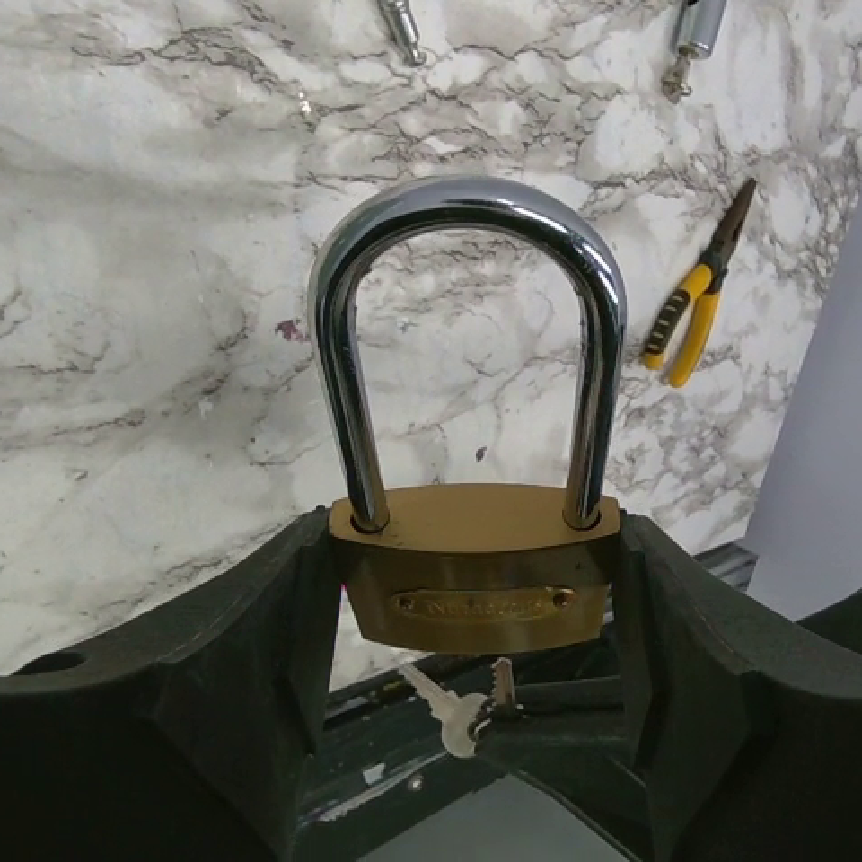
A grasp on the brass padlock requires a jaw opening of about 5 cm.
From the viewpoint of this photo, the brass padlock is 14 cm away.
